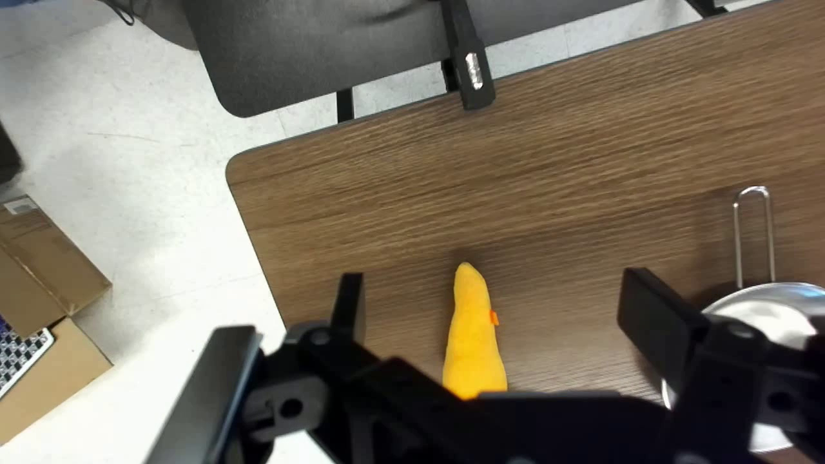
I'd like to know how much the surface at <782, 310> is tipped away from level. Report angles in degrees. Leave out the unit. 25
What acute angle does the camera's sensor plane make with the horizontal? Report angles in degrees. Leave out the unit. 21
